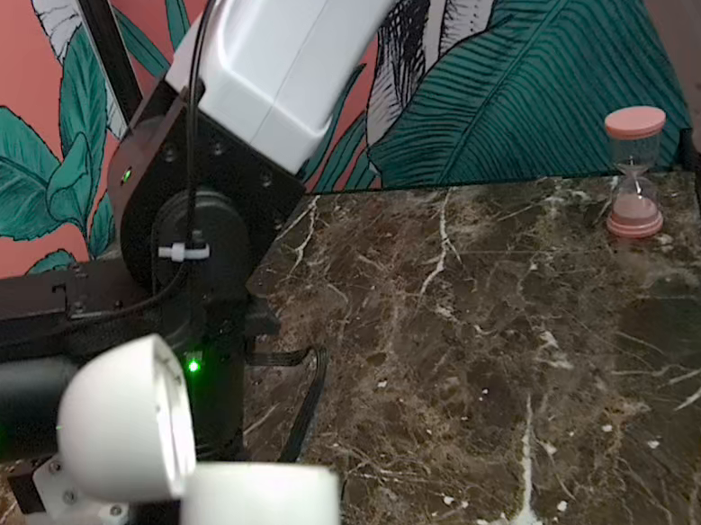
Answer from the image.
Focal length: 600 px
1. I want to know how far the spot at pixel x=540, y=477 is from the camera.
Close to 41.4 cm.
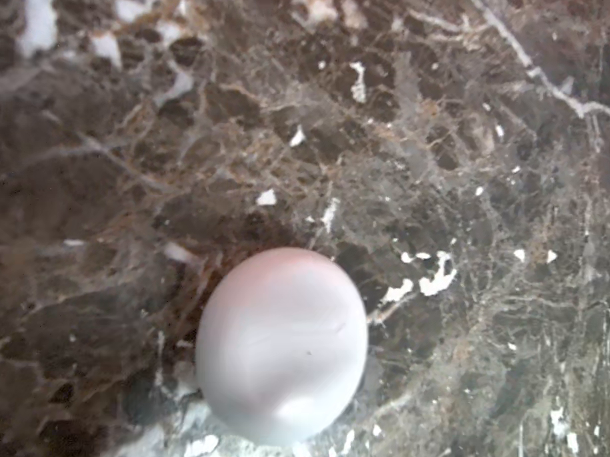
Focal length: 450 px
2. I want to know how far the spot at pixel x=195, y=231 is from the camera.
Close to 12.3 cm.
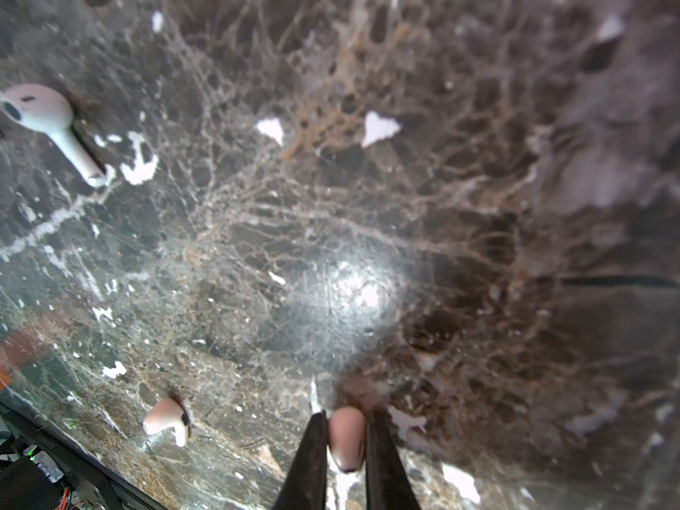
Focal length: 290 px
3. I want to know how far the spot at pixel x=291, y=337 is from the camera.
Close to 9.7 cm.
